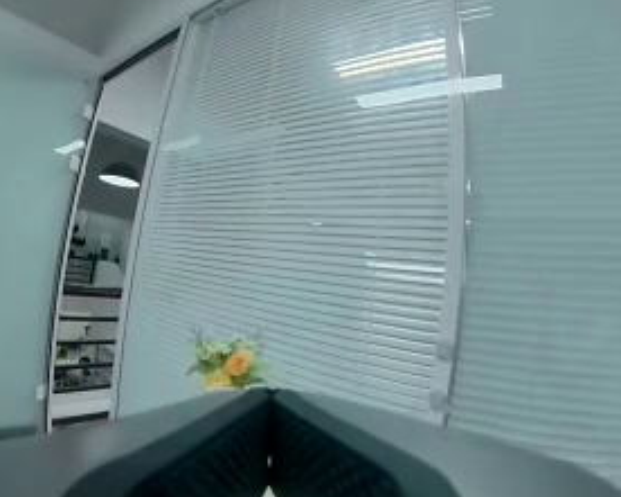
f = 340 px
Prompt: Is the spot at pixel 471,79 set back farther from the camera than the spot at pixel 581,185?
Response: Yes.

Prompt: Is the spot at pixel 453,68 set back farther from the camera than the spot at pixel 37,196?
Response: No.

Prompt: Is the spot at pixel 453,239 set back farther from the camera than the spot at pixel 75,187?
Response: No.

